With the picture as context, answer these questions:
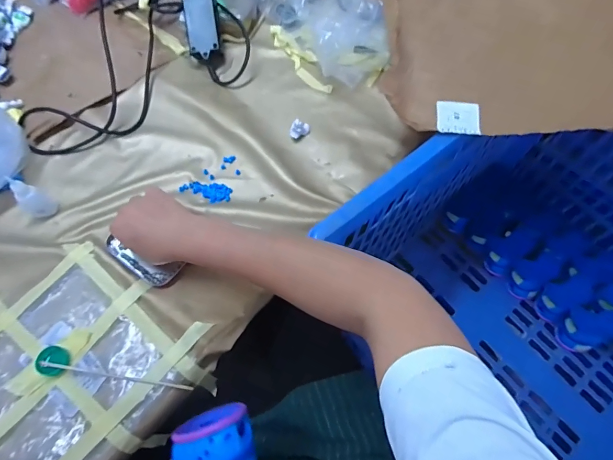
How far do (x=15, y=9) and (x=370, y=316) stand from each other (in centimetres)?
81.9

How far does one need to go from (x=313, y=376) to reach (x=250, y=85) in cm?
46.2

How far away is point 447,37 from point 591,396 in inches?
30.18

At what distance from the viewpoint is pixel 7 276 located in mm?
476

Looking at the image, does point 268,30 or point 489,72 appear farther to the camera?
point 268,30

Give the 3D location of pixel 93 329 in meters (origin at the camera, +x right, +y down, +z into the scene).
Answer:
(-0.255, 0.118, 0.448)

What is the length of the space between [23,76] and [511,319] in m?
1.06

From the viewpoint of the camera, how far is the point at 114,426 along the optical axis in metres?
0.41

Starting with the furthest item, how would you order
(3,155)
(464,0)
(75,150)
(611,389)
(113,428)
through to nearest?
(611,389)
(464,0)
(75,150)
(3,155)
(113,428)

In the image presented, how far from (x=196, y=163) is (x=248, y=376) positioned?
317 mm

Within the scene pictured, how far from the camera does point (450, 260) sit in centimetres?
90.0

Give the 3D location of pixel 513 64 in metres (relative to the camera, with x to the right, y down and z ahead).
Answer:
(0.316, -0.252, 0.584)

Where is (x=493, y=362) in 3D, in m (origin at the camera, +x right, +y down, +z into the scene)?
(0.402, 0.284, 0.822)

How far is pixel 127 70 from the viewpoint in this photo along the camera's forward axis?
584mm

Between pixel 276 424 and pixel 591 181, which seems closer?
pixel 276 424

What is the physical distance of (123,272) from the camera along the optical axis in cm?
47.6

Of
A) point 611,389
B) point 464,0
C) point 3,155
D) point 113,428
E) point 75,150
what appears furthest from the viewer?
point 611,389

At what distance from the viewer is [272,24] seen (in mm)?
698

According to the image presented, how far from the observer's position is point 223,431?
35.3 cm

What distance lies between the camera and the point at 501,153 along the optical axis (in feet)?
2.85

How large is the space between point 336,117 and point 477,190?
479 mm

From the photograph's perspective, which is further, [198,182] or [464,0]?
[464,0]

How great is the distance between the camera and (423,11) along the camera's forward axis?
611mm
